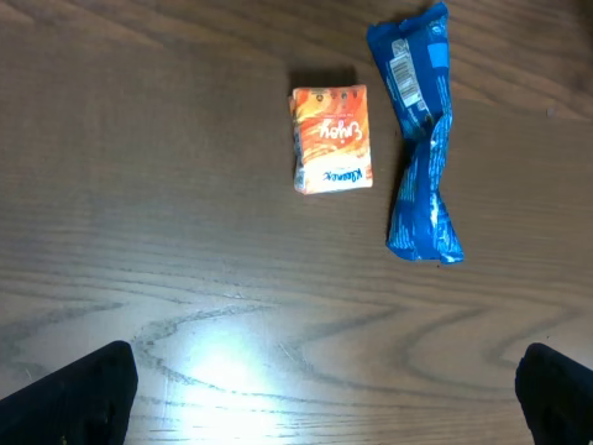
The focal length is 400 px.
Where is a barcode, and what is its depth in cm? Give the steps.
Location: (404, 76)
Edges: (399, 57), (412, 104)
Span in the image = √((412 − 399)² + (104 − 57)²) = 49 px
Actual span ≈ 3.5 cm
Distance from the camera = focal length × actual span ÷ span in the image = 400 × 3.5 ÷ 49 = 28.6 cm
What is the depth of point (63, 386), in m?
0.074
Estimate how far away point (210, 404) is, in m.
0.311
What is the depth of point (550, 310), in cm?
38.2
